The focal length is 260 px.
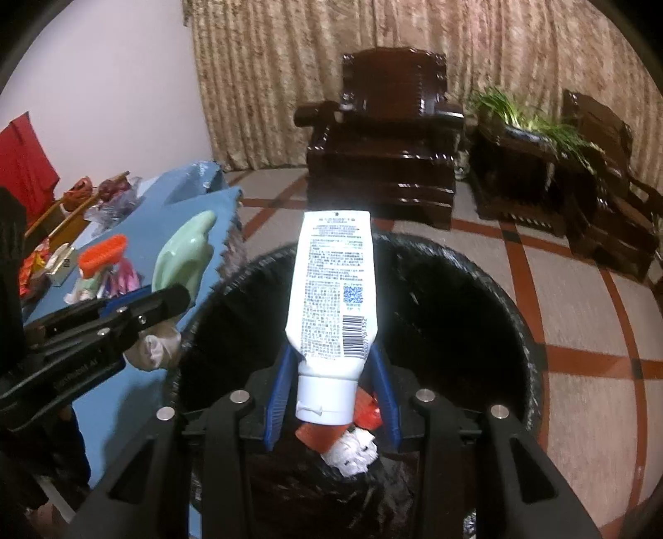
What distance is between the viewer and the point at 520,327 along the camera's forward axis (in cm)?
18.3

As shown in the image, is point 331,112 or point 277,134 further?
point 277,134

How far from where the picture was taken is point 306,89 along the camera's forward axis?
5.374 ft

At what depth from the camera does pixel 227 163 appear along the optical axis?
2329mm

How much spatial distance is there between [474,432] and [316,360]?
77 mm

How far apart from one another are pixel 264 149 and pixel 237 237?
6.776 ft

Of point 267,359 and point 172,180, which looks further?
point 172,180

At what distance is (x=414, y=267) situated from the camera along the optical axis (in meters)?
0.274

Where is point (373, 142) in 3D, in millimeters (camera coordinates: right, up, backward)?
(246, 824, -1316)

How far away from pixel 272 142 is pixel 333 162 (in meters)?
1.222

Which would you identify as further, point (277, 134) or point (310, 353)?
point (277, 134)

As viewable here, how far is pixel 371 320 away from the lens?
0.412 ft

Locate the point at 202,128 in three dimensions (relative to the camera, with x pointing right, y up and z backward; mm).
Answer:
(-1331, 1589, -2018)

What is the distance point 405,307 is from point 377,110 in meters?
1.615

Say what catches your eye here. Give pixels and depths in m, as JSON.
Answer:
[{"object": "black trash bin", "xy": [477, 299], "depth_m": 0.232}, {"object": "white tube", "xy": [332, 290], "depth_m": 0.134}]

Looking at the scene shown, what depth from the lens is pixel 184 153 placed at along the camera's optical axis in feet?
6.304

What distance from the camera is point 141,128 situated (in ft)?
4.496

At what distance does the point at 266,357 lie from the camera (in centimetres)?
31.2
